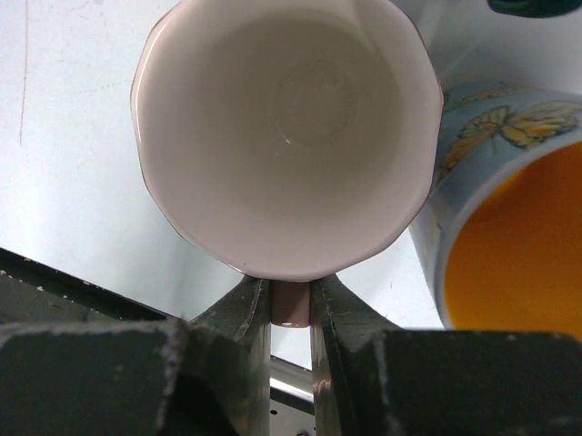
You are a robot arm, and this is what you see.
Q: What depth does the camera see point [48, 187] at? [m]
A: About 0.243 m.
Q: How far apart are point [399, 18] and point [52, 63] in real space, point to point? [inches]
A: About 8.3 in.
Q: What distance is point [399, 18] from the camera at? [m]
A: About 0.079 m.
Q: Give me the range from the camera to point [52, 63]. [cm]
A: About 20.4 cm.
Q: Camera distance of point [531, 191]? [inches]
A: About 7.2 in.
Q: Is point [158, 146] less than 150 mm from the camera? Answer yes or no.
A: Yes.
